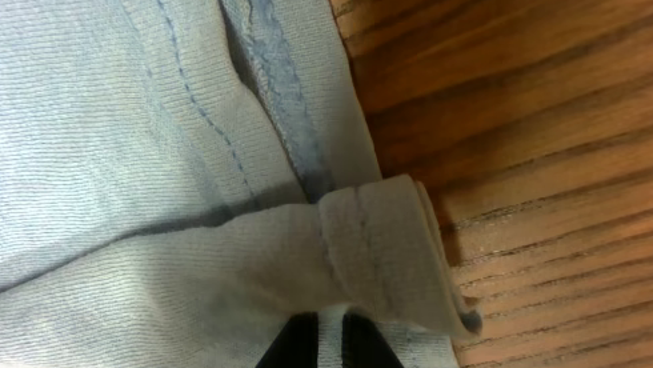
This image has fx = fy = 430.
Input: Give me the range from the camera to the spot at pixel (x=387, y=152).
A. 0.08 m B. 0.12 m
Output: A.
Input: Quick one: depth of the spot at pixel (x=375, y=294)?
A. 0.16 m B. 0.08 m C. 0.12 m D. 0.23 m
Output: B.
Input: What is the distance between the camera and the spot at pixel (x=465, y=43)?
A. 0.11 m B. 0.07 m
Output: B.
